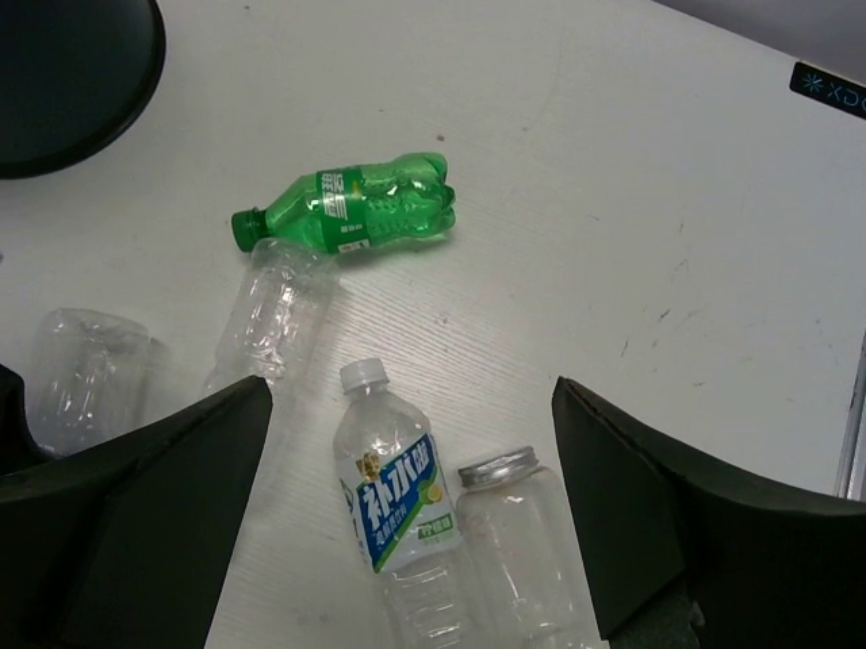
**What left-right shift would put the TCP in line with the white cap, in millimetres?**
left: 42 mm

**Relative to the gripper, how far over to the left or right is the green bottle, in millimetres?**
left: 63 mm

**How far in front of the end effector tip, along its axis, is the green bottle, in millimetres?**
about 213 mm

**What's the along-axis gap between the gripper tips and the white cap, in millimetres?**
about 120 mm

